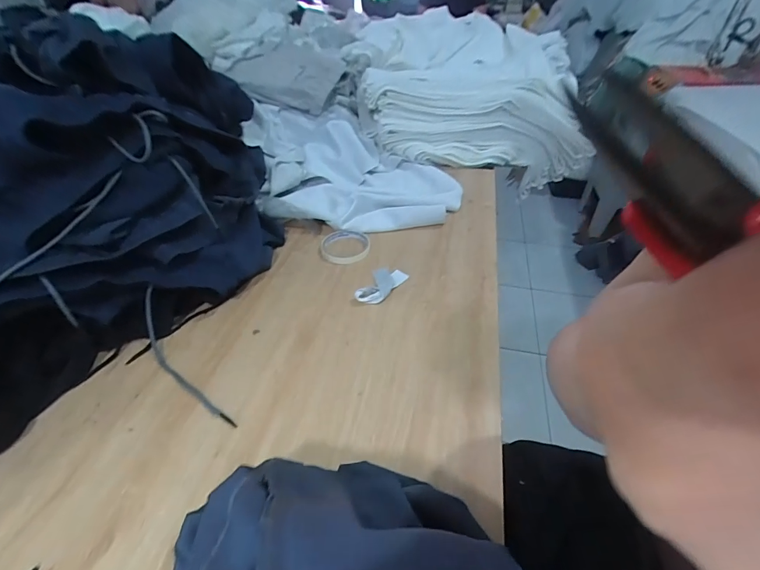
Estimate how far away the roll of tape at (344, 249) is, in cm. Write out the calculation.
Edges: (319, 247), (370, 247)
Physical size ≈ 9.0 cm
Apparent size = 370 - 319 = 51 px
Focal length ≈ 370 px
Distance from the camera = focal length · physical size / apparent size = 370 · 9.0 / 51 = 65.3 cm
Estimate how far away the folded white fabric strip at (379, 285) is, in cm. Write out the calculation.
Edges: (360, 302), (397, 269)
Physical size ≈ 7.9 cm
Apparent size = √((397 - 360)² + (302 - 269)²) = 50 px
Distance from the camera = focal length · physical size / apparent size = 370 · 7.9 / 50 = 58.5 cm
